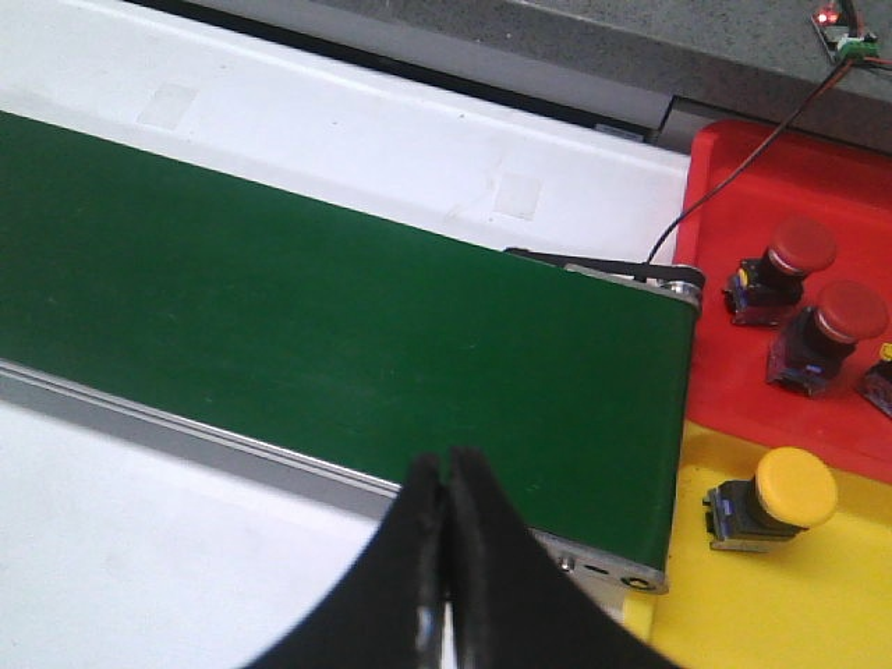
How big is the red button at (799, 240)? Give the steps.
Actual size ≈ 3.5 cm
Edges: (781, 223), (826, 267)
Size in pixels = √((826 − 781)² + (267 − 223)²) = 63 px
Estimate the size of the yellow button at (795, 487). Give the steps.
Actual size ≈ 3.6 cm
Edges: (757, 487), (835, 487)
Size in pixels = 835 − 757 = 78 px
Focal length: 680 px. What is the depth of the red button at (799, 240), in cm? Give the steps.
Depth = focal length × actual size ÷ size in pixels = 680 × 3.5 ÷ 63 = 37.8 cm
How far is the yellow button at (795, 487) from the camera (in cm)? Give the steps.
Depth = focal length × actual size ÷ size in pixels = 680 × 3.6 ÷ 78 = 31.4 cm
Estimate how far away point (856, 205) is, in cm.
51.3
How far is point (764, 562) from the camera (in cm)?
38.2
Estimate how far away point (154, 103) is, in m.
0.53
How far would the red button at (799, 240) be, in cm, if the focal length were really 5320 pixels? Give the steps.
Depth = focal length × actual size ÷ size in pixels = 5320 × 3.5 ÷ 63 = 295.6 cm
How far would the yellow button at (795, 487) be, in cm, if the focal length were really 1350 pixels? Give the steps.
Depth = focal length × actual size ÷ size in pixels = 1350 × 3.6 ÷ 78 = 62.3 cm
